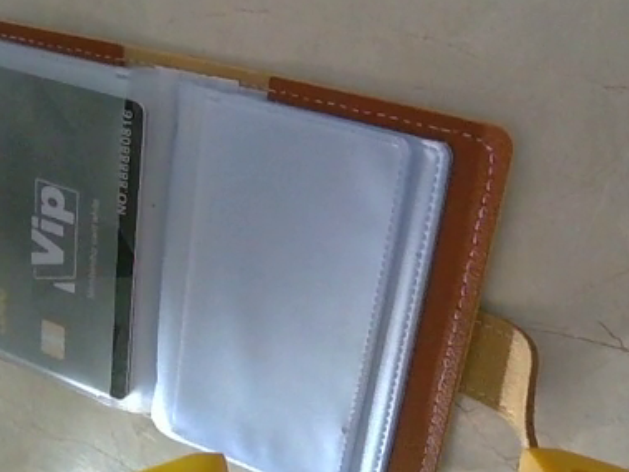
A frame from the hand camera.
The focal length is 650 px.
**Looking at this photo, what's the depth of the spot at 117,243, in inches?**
6.9 inches

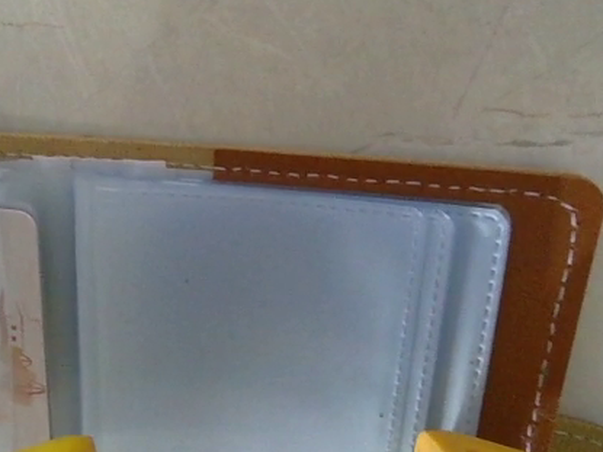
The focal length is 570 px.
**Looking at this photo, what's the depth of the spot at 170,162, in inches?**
3.7 inches

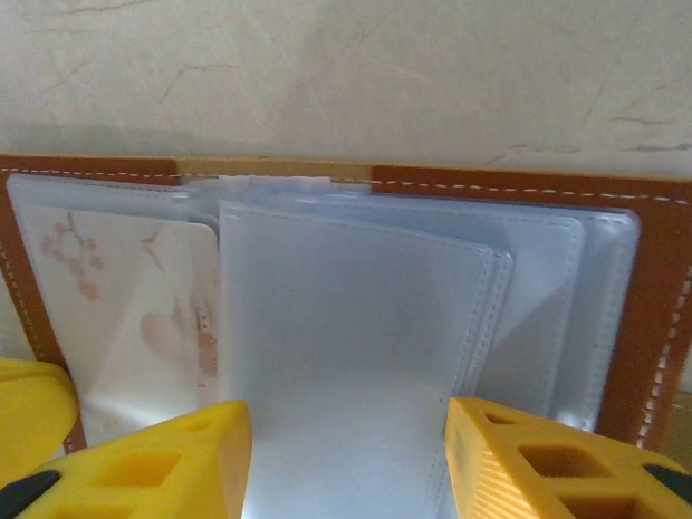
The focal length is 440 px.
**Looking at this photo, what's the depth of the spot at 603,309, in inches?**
3.2 inches

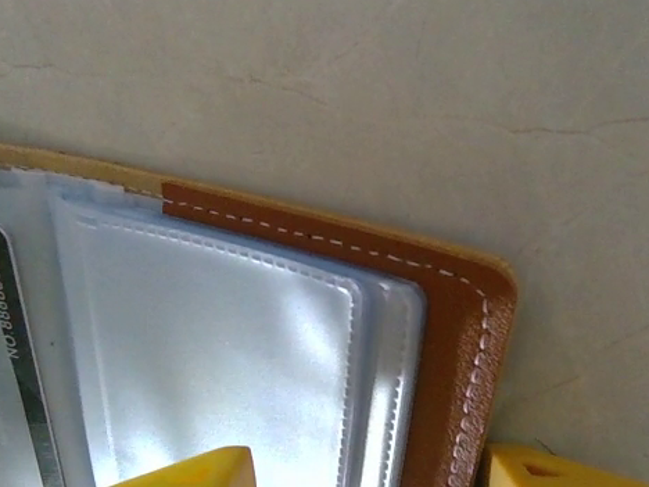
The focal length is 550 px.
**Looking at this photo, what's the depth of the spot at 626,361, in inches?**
2.9 inches

